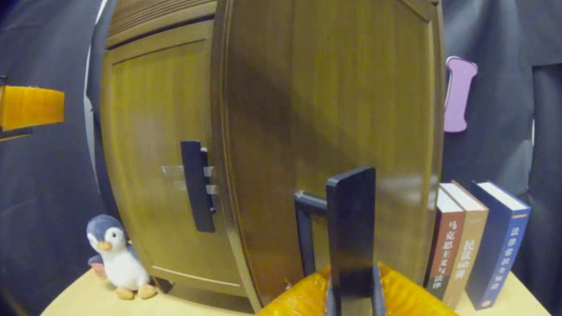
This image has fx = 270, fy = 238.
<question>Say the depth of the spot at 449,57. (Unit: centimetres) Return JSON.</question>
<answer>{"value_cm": 82.0}</answer>
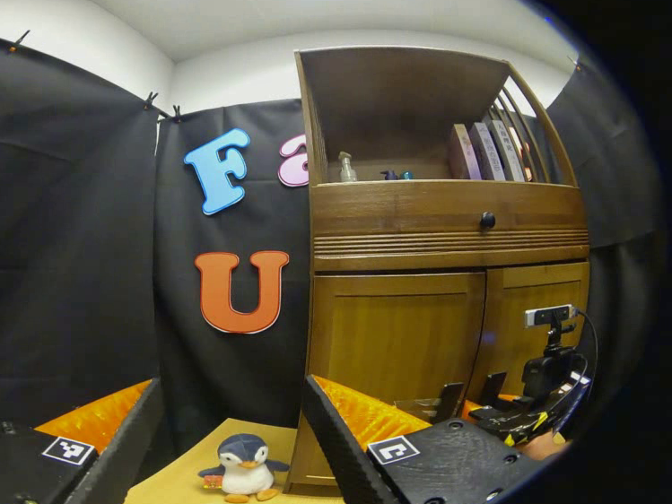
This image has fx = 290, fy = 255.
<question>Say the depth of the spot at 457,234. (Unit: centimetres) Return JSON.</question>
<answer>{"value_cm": 40.7}</answer>
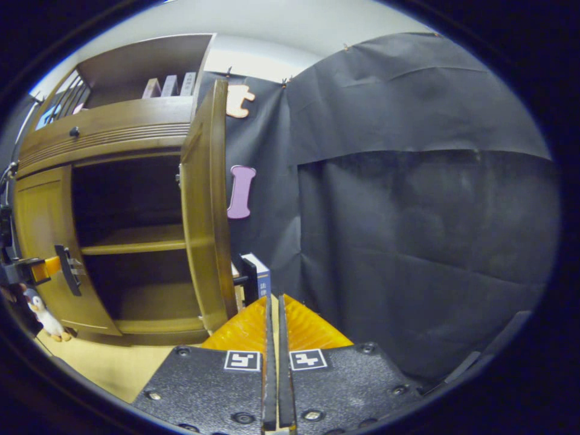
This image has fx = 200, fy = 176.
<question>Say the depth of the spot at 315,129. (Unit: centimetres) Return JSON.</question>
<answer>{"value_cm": 101.7}</answer>
